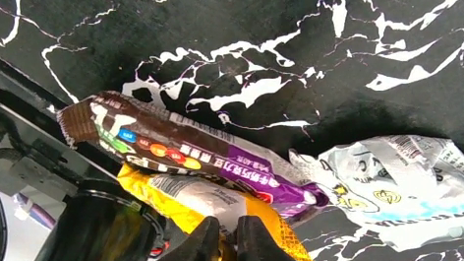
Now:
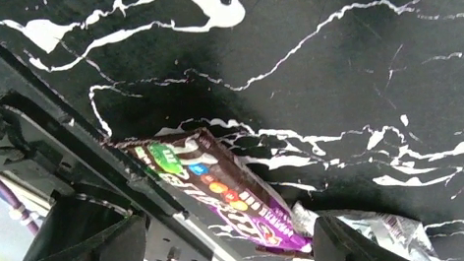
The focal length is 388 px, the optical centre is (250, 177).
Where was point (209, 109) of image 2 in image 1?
[152, 41]
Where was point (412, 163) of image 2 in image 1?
[402, 43]
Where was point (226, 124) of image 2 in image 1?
[176, 56]
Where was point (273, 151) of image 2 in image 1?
[239, 78]
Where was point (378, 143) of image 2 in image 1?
[346, 23]
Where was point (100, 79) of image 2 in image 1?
[45, 38]
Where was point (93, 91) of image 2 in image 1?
[46, 56]
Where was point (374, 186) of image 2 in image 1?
[372, 97]
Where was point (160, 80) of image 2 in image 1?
[92, 17]
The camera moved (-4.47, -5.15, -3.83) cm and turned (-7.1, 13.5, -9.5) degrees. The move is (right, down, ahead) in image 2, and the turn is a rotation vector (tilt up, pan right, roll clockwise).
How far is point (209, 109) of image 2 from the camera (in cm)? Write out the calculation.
Same point in image 1: (152, 41)
Lens distortion: small
With the camera's turn undone = (152, 41) rotated by (7.1, -13.5, 9.5) degrees = (70, -56)
Parallax in y = -56 − 109 = -165 px
Pixels from centre = -56 − 177 = -233 px
Depth = (focal length × move down − pixels from centre × move ahead) / parallax = (388 × (-5.15) − (-233) × (-3.83)) / (-165) = (-1998.2 − 892.39) / (-165) = -2890.59 / (-165) = 17.5 cm
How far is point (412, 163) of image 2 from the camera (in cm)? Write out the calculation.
Same point in image 1: (402, 43)
Lens distortion: small
With the camera's turn undone = (402, 43) rotated by (7.1, -13.5, 9.5) degrees = (332, 17)
Parallax in y = 17 − 163 = -146 px
Pixels from centre = 17 − 177 = -160 px
Depth = (focal length × move down − pixels from centre × move ahead) / parallax = (388 × (-5.15) − (-160) × (-3.83)) / (-146) = (-1998.2 − 612.8) / (-146) = -2611 / (-146) = 17.9 cm
